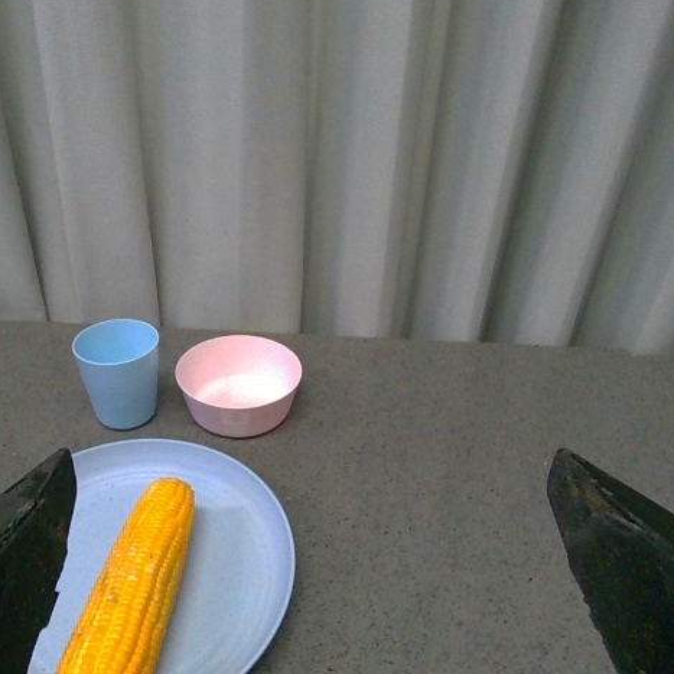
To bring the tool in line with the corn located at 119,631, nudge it left.
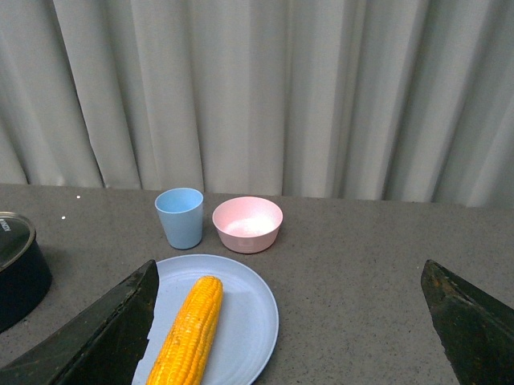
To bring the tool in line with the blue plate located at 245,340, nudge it left.
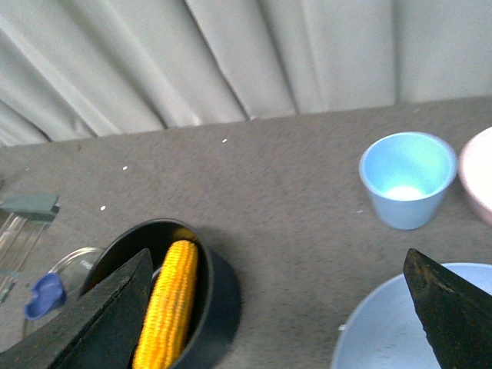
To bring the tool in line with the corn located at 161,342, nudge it left.
